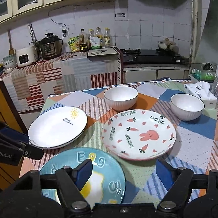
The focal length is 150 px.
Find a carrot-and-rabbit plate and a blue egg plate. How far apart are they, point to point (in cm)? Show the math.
Carrot-and-rabbit plate: at (138, 134), depth ≈ 42.0 cm
Blue egg plate: at (97, 185), depth ≈ 29.9 cm
Gap in the image plane ≈ 14.3 cm
Depth gap = 42.0 − 29.9 = 12.1 cm
Total distance = √(gap in the image plane² + depth gap²) = √(14.3² + 12.1²) = 18.7 cm
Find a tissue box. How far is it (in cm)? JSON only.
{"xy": [202, 93], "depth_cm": 51.4}
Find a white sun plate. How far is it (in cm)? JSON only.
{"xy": [58, 127], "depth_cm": 45.8}
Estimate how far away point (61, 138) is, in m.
0.421
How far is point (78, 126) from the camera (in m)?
0.449
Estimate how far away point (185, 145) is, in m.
0.389
